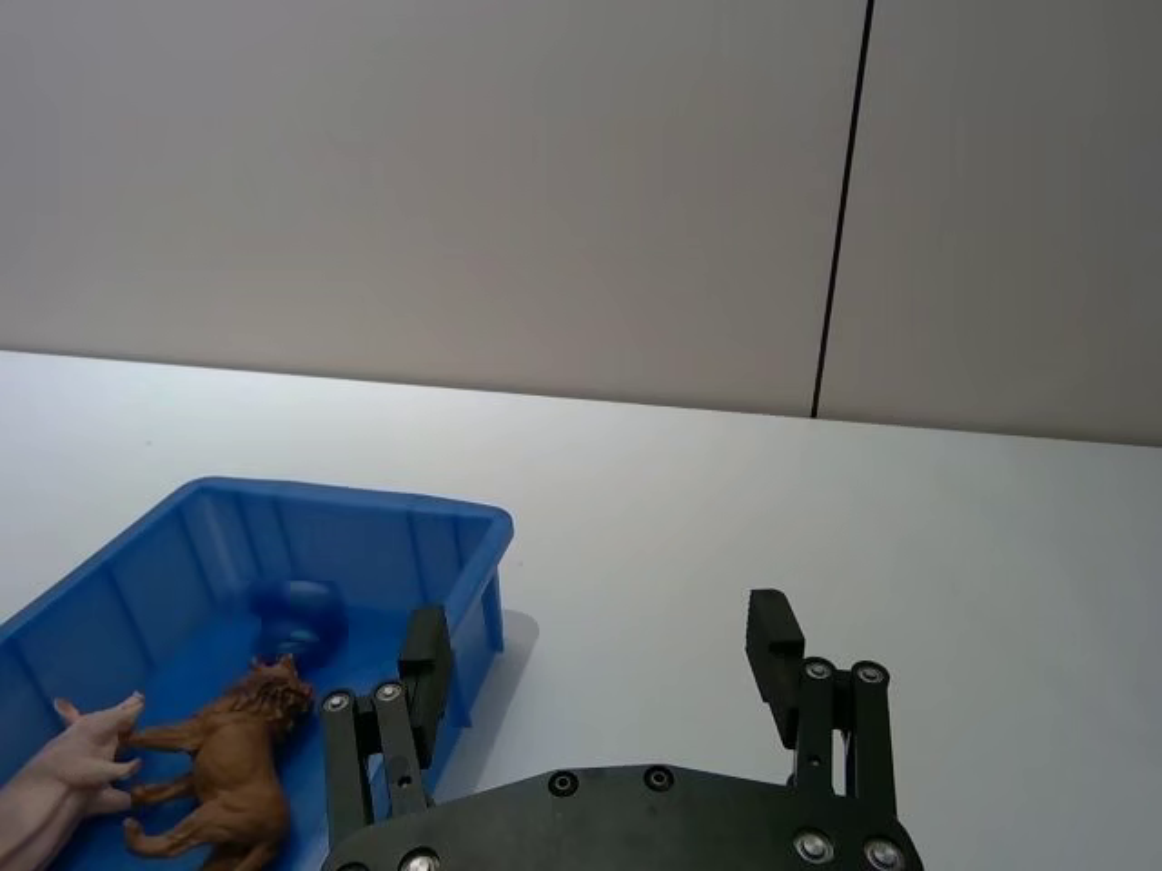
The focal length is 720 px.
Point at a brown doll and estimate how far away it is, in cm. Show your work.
Pixel: (231, 735)
Edge pixels: (122, 738), (274, 767)
Span in the image = √((274 - 122)² + (767 - 738)²) = 155 px
True span ≈ 6.2 cm
Depth = focal length · true span / span in the image = 720 · 6.2 / 155 = 28.8 cm
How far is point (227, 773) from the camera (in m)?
0.270
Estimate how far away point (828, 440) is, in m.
0.528
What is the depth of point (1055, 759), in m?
0.304
